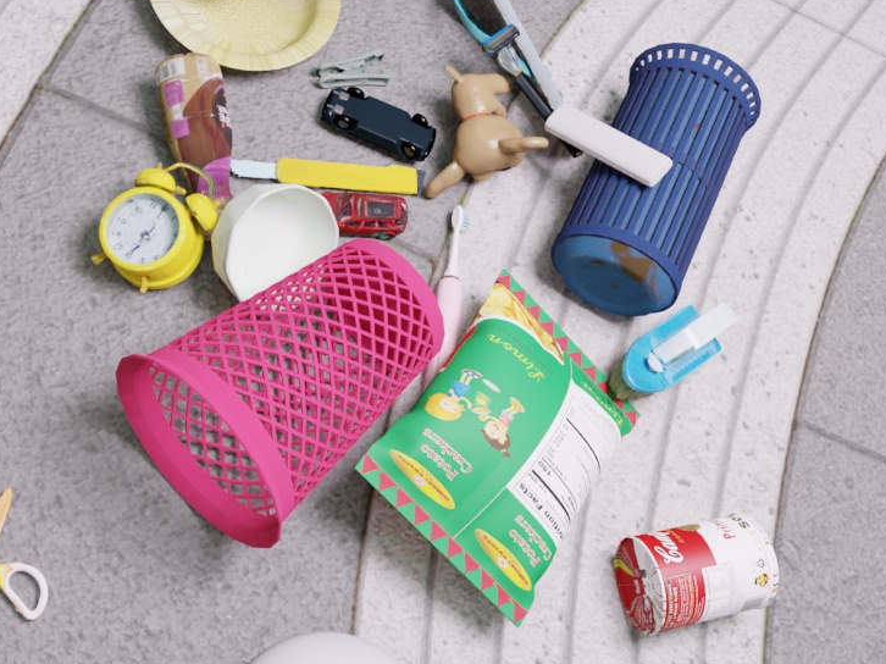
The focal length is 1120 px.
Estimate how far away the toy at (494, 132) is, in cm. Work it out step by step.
Opposite edges: (448, 65), (448, 188)
Real size across the line of sight ≈ 12.0 cm
Size in the image = 188 − 65 = 123 px
Distance from the camera = focal length × real size ÷ size in the image = 1120 × 12.0 ÷ 123 = 109.3 cm
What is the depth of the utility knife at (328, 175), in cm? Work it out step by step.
Opposite edges: (230, 170), (423, 181)
Real size across the line of sight ≈ 18.4 cm
Size in the image = √((423 − 230)² + (181 − 170)²) = 193 px
Distance from the camera = focal length × real size ÷ size in the image = 1120 × 18.4 ÷ 193 = 106.8 cm
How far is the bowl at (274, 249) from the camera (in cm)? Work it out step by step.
Opposite edges: (214, 268), (329, 202)
Real size across the line of sight ≈ 11.7 cm
Size in the image = √((329 − 214)² + (268 − 202)²) = 133 px
Distance from the camera = focal length × real size ÷ size in the image = 1120 × 11.7 ÷ 133 = 98.5 cm
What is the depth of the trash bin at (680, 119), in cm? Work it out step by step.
Opposite edges: (716, 51), (599, 310)
Real size across the line of sight ≈ 27.9 cm
Size in the image = √((716 − 599)² + (310 − 51)²) = 284 px
Distance from the camera = focal length × real size ÷ size in the image = 1120 × 27.9 ÷ 284 = 110.0 cm
